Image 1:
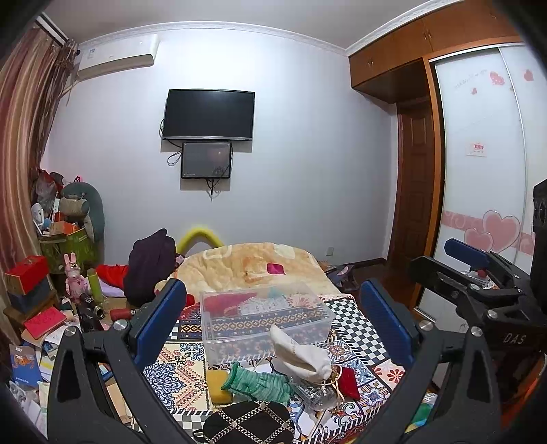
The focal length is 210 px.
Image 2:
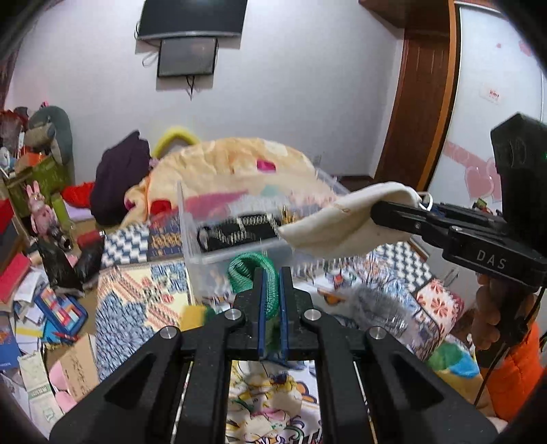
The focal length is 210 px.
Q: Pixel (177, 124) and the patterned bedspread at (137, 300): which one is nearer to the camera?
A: The patterned bedspread at (137, 300).
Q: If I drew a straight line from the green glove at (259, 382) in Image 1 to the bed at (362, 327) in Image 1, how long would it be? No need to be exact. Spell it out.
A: Twenty-nine centimetres.
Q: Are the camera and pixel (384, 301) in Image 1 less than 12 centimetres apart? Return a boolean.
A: True
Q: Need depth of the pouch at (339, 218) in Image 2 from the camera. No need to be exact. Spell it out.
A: Fifteen centimetres.
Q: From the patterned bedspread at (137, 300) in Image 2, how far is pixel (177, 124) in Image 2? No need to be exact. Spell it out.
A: One hundred forty-six centimetres.
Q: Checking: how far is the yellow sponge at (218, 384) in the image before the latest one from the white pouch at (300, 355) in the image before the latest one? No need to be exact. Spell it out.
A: Fourteen centimetres.
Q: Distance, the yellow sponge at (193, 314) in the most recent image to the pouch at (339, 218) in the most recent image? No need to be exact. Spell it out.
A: Sixteen centimetres.
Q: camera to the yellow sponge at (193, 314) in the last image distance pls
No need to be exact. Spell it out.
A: Eighteen centimetres.
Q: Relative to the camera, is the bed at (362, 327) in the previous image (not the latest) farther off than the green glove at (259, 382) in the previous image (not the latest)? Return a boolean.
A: True
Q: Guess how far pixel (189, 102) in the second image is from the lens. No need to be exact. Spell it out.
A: One hundred twenty-five centimetres.
